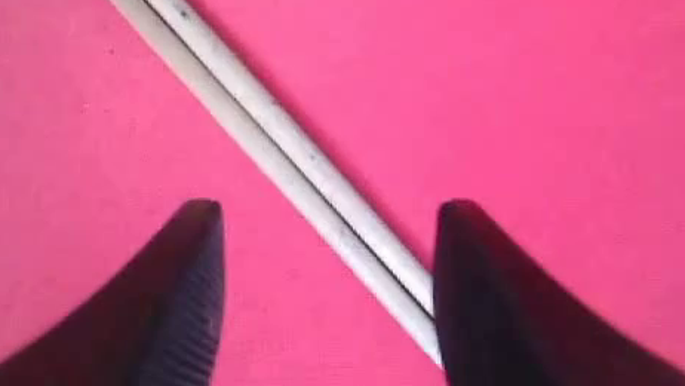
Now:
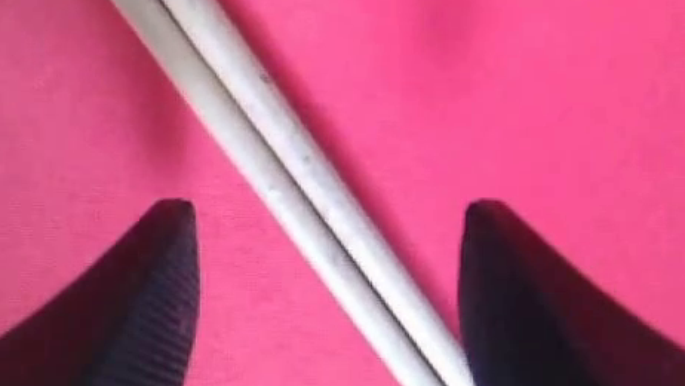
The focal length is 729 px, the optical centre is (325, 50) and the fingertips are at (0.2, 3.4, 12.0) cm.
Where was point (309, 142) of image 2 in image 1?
[311, 146]
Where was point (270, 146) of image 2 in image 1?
[283, 151]
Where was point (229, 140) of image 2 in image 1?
[254, 150]
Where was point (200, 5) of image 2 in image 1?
[224, 58]
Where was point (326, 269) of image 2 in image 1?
[336, 241]
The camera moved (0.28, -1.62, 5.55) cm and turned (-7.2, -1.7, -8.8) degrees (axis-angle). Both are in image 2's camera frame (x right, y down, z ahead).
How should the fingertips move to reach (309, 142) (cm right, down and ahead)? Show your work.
In image 1: (311, 146)
Lens distortion: small
Without the rotation = (311, 146) rotated by (7.2, 1.7, 8.8) degrees = (325, 53)
Disparity in y = 53 - 142 = -89 px
Pixels from centre = 53 - 50 = 3 px
Depth = (focal length * move down - pixels from centre * move ahead) / disparity = (729 * (-1.62) - 3 * 5.55) / (-89) = (-1180.98 - 16.65) / (-89) = -1197.63 / (-89) = 13.5 cm
Right of the camera = (x - centre x) * depth / focal length = (309 - 325) * 13.5 / 729 = -0.3 cm
Down from the camera = (y - centre y) * depth / focal length = (142 - 50) * 13.5 / 729 = 1.7 cm
Offset = (right, down, depth) - fingertips = (-0.3, 1.7, 13.5) - (0.2, 3.4, 12.0) = (-0.5, -1.7, 1.5) cm
Between the fingers? no
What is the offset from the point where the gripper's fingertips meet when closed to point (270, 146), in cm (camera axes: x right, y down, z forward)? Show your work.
In image 1: (283, 151)
Lens distortion: small
Without the rotation = (283, 151) rotated by (7.2, 1.7, 8.8) degrees = (297, 53)
Disparity in y = 53 - 146 = -93 px
Pixels from centre = 53 - 50 = 3 px
Depth = (focal length * move down - pixels from centre * move ahead) / disparity = (729 * (-1.62) - 3 * 5.55) / (-93) = (-1180.98 - 16.65) / (-93) = -1197.63 / (-93) = 12.9 cm
Right of the camera = (x - centre x) * depth / focal length = (270 - 325) * 12.9 / 729 = -1.0 cm
Down from the camera = (y - centre y) * depth / focal length = (146 - 50) * 12.9 / 729 = 1.7 cm
Offset = (right, down, depth) - fingertips = (-1.0, 1.7, 12.9) - (0.2, 3.4, 12.0) = (-1.2, -1.7, 0.9) cm
Between the fingers? maybe
